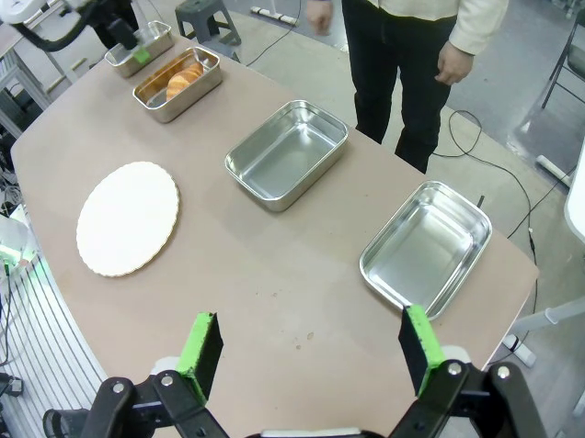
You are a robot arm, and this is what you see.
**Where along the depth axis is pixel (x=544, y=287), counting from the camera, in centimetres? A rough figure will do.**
122 centimetres

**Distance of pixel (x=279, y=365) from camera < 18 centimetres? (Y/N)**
N

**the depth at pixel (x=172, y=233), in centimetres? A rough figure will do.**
53 centimetres

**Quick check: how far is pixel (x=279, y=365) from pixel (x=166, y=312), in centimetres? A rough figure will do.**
19 centimetres

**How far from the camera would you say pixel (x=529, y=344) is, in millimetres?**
1111 millimetres

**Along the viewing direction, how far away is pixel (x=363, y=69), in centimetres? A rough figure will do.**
95 centimetres

